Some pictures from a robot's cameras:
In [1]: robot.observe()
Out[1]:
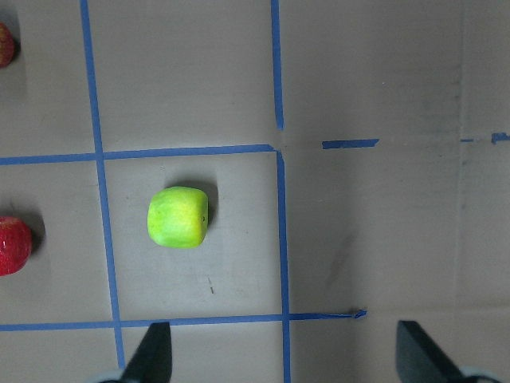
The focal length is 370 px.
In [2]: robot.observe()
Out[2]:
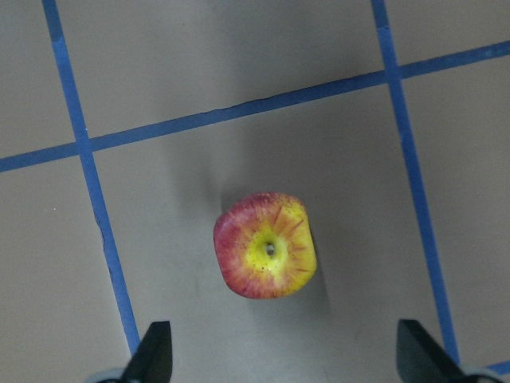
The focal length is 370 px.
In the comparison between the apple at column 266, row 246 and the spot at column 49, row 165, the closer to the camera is the apple at column 266, row 246.
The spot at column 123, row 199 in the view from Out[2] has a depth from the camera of 28.1 centimeters.
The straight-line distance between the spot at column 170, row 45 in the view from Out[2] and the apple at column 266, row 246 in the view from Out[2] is 16.5 centimeters.
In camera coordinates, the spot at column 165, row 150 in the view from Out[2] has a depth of 27.9 centimeters.
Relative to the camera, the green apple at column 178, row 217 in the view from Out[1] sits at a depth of 43.2 centimeters.
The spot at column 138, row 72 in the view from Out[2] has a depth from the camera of 27.5 centimeters.
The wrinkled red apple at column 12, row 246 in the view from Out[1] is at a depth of 45.8 centimeters.
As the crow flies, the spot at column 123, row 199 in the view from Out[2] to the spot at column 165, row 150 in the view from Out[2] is 4.9 centimeters.
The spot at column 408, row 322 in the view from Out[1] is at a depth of 14.0 centimeters.
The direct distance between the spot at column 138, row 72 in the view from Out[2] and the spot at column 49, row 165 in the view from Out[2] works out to 9.8 centimeters.
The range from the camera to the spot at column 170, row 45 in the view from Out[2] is 27.4 centimeters.
